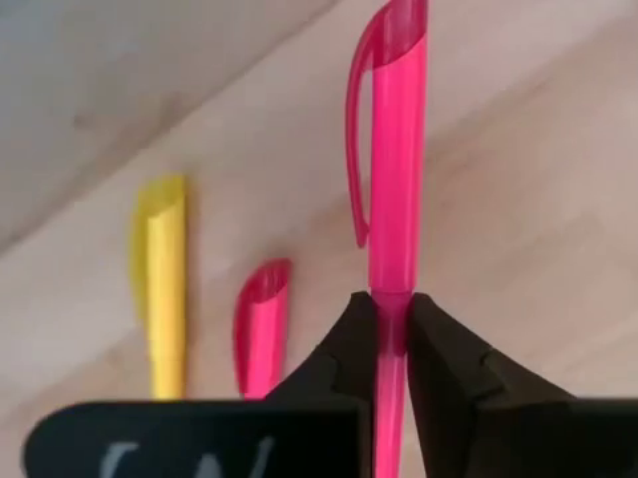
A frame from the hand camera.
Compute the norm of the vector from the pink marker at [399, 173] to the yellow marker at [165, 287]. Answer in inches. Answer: roughly 3.4 in
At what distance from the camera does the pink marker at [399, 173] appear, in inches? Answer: roughly 3.5 in
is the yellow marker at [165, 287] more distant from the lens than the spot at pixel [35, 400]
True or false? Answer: false
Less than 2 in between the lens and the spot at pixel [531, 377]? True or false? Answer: false
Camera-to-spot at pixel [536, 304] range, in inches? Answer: roughly 5.3 in
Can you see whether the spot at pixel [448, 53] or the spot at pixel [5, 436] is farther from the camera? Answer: the spot at pixel [5, 436]
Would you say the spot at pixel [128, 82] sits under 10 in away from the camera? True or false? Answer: true
